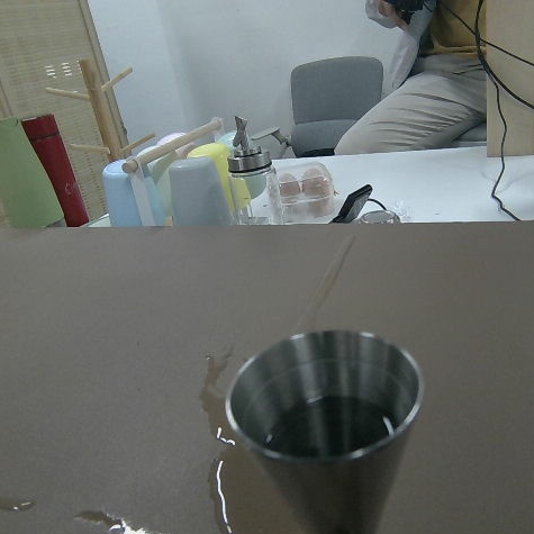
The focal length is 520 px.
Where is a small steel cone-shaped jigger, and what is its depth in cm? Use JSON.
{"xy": [336, 495], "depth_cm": 12.3}
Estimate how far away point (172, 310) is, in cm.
42.2
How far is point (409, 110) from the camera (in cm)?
128.5
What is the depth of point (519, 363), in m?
0.303
